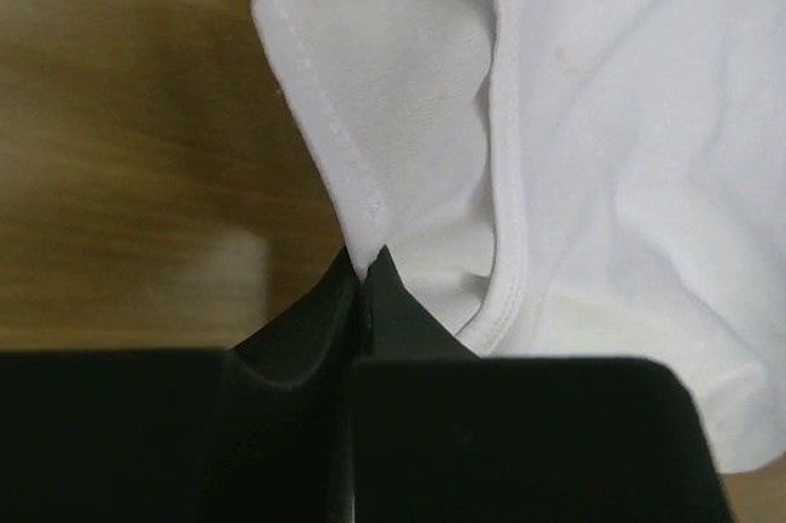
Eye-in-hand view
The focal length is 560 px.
### Tell me the along-axis distance from the gripper's tips to the white cloth near column 555, row 49. Measure in centimeters. Round it. Use a full sentence.
The gripper's remaining advance to be level with the white cloth near column 555, row 49 is 9 cm.

### left or right of the gripper, the white cloth near column 555, row 49? Use a full sentence.
Horizontally, the white cloth near column 555, row 49 is offset from the gripper to the right.

